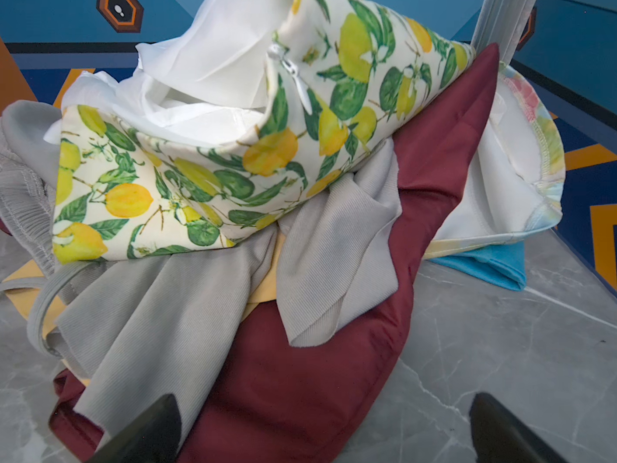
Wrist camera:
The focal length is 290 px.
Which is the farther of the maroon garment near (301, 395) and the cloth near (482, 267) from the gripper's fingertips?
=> the cloth
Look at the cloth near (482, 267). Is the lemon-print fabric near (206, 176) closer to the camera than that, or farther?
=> closer
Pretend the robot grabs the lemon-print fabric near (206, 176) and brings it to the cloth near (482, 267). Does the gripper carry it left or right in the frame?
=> right
